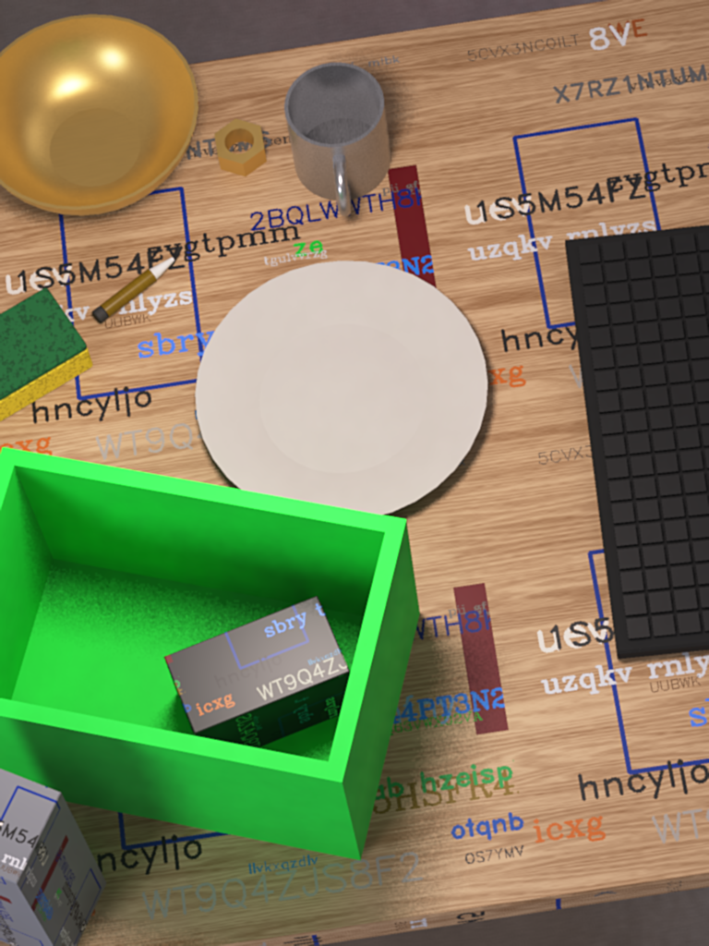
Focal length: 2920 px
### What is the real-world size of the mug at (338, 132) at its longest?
0.11 metres.

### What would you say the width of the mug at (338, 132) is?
0.08 metres.

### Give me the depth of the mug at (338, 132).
2.40 metres.

